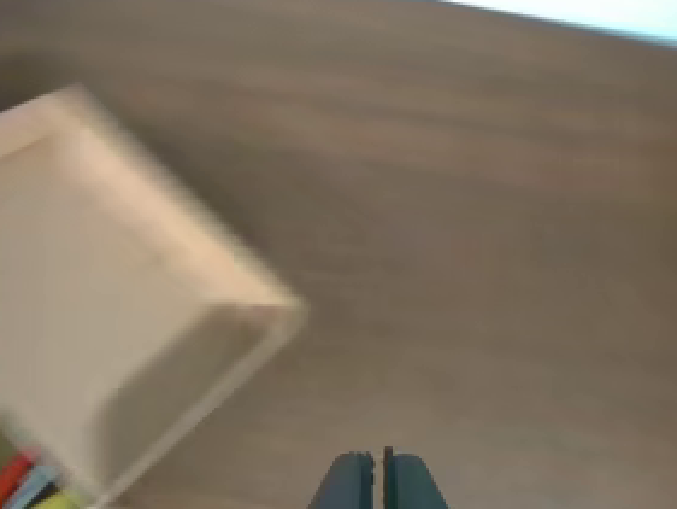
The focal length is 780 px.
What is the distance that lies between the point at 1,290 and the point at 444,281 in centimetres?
28.6

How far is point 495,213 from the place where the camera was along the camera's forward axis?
55.9 cm

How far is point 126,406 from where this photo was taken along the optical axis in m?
0.493

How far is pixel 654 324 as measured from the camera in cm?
54.6

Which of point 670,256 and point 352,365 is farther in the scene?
point 670,256

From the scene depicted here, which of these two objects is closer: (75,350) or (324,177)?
(75,350)

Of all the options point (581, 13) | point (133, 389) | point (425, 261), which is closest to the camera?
point (133, 389)

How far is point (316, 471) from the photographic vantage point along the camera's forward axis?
19.39 inches

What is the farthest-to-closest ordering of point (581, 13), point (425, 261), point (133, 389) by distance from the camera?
point (581, 13) > point (425, 261) > point (133, 389)

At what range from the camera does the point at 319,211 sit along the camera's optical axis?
1.793 ft

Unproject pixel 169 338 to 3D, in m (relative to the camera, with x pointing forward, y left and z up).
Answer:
(0.509, 0.107, -0.053)

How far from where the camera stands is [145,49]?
1.877ft

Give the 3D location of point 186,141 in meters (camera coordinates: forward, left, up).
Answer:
(0.552, 0.106, 0.080)

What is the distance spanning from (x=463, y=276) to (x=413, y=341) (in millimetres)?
59

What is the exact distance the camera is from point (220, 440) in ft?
1.615

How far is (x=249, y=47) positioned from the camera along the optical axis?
58.2cm

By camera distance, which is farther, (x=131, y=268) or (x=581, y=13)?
(x=581, y=13)

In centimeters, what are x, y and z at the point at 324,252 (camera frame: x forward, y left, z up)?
(53.8, 0.9, 0.2)

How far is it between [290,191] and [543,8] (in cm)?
25.3

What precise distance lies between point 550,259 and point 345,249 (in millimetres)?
147

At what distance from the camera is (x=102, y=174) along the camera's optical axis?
0.532 metres

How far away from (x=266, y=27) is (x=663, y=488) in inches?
16.90

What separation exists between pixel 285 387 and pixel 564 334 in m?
0.194
